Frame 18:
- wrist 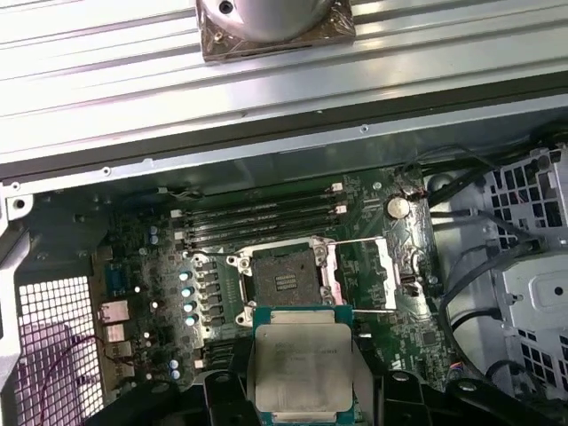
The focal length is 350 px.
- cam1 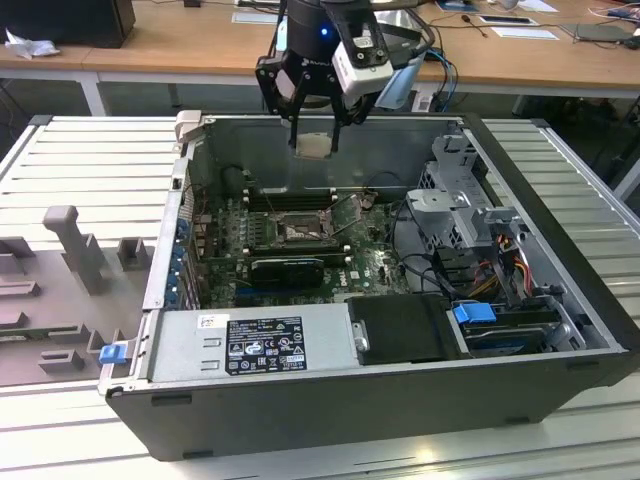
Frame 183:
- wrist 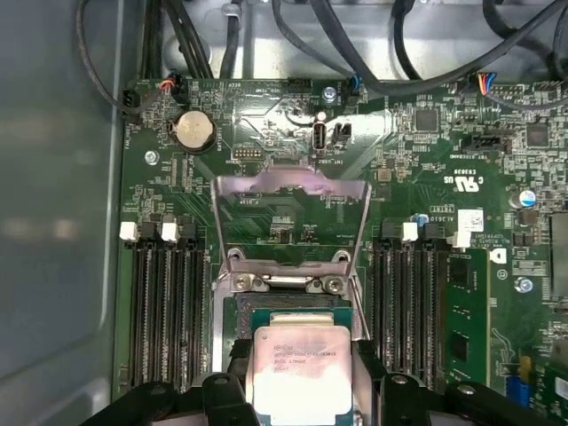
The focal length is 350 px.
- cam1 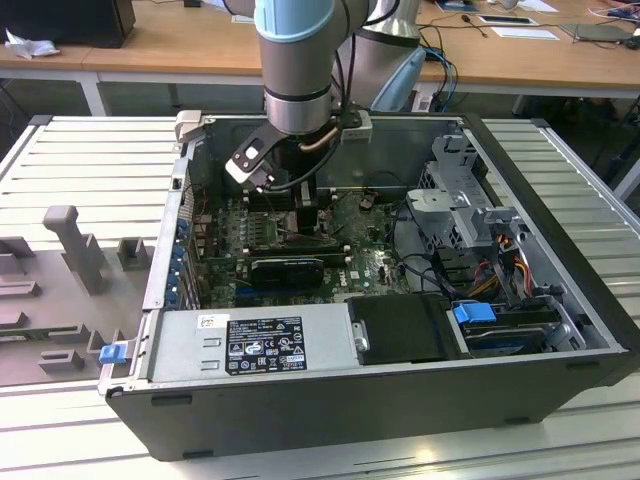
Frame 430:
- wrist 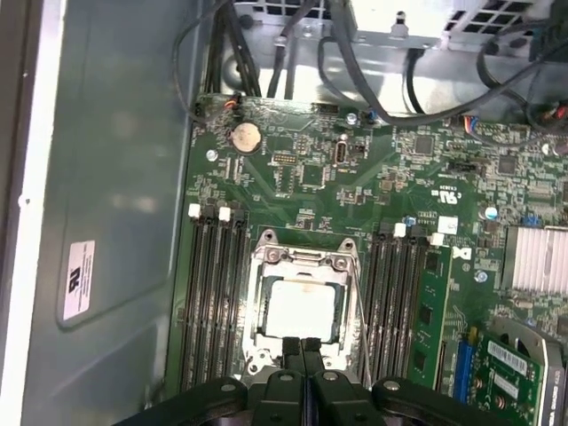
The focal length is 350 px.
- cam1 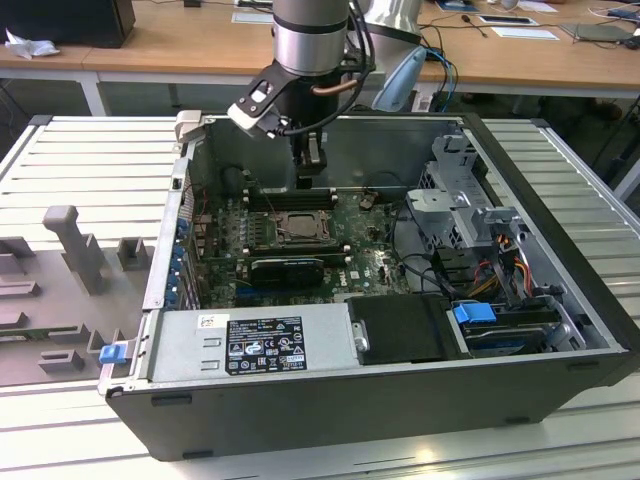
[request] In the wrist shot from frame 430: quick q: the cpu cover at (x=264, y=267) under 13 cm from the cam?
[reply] No
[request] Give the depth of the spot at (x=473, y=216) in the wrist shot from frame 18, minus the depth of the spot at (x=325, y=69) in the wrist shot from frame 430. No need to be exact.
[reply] 8 cm
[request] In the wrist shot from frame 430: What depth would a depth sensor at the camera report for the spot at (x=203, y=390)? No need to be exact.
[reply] 10 cm
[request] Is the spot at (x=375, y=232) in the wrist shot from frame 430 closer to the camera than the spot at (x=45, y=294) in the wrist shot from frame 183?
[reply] No
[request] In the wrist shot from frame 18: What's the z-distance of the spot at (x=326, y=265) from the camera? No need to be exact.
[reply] 32 cm
